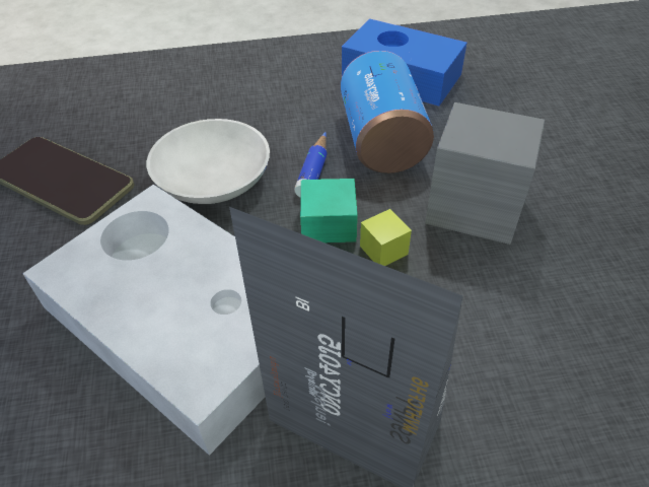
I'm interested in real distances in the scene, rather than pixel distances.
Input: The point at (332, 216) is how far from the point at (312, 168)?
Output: 82 mm
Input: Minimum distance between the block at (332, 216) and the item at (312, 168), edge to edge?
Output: 8 mm
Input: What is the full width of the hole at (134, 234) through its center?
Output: 53 mm
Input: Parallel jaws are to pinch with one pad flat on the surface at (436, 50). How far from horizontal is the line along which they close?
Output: 90°
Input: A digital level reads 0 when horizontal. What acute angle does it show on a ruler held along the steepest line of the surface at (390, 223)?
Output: 0°
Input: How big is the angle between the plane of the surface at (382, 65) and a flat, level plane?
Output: 1°
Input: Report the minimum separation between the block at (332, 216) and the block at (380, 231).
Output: 5 mm
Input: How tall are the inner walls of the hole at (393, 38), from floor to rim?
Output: 16 mm
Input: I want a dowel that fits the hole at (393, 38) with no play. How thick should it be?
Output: 36 mm
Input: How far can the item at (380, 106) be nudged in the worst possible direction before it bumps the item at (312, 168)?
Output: 27 mm
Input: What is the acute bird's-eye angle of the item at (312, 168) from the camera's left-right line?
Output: 77°
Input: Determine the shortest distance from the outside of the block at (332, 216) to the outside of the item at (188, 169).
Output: 39 mm
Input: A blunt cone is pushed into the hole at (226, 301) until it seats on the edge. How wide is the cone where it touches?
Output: 22 mm
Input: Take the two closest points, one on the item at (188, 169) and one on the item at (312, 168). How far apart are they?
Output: 31 mm
